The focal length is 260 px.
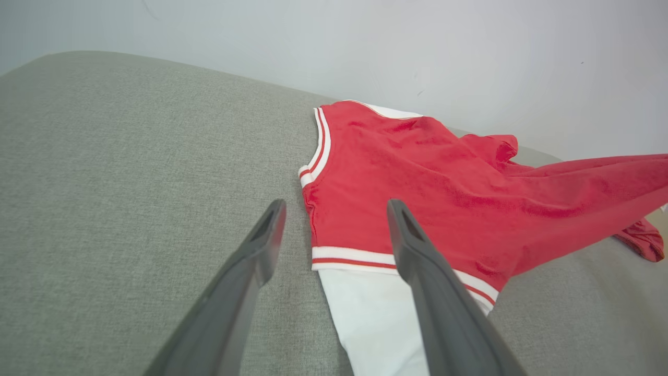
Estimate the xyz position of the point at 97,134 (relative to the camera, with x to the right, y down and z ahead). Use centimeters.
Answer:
(-20.5, -3.9, 21.6)

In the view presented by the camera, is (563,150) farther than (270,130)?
Yes

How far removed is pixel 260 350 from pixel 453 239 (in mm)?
183

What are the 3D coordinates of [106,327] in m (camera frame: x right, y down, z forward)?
(-0.123, 0.081, 0.132)

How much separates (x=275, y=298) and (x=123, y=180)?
146mm

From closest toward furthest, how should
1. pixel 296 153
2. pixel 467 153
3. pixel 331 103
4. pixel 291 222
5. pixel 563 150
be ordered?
pixel 291 222 < pixel 296 153 < pixel 467 153 < pixel 331 103 < pixel 563 150

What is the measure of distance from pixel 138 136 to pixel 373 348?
0.842 ft

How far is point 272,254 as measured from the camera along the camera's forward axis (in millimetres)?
84

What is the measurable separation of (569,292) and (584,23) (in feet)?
2.075

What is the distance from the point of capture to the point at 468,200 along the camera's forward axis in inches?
10.50

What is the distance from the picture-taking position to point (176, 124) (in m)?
0.251

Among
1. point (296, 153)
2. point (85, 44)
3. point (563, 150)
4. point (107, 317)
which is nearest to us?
point (107, 317)

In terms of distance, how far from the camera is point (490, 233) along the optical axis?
247 millimetres

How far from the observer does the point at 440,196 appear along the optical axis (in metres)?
0.267

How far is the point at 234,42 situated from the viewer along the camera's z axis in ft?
1.597

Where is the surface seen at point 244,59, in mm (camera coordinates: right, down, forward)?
(-176, -241, 509)

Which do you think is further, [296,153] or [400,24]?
[400,24]

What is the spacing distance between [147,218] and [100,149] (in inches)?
3.45

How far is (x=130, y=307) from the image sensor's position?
141 mm

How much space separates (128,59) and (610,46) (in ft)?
3.301

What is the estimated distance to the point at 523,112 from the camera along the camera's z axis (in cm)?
68.1

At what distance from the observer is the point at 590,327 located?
0.783 feet

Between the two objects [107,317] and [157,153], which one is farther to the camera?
[157,153]
